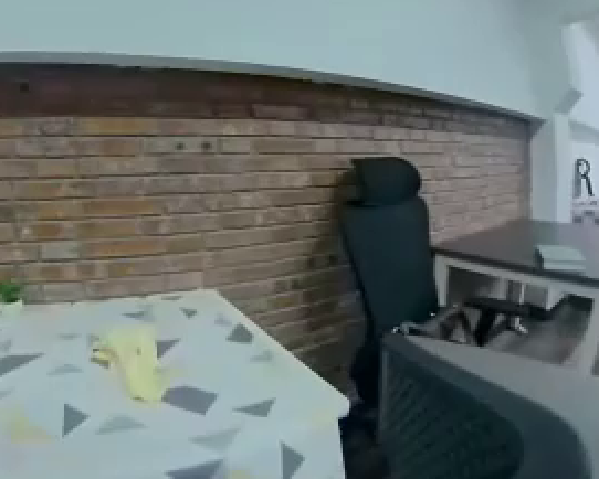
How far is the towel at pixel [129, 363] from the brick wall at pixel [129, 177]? 0.503 m
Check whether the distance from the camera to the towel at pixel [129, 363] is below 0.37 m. no
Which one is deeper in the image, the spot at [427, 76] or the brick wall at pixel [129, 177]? the spot at [427, 76]
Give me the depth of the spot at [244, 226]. 1.062 m
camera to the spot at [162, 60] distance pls 0.712 m
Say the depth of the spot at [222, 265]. 1.040 m
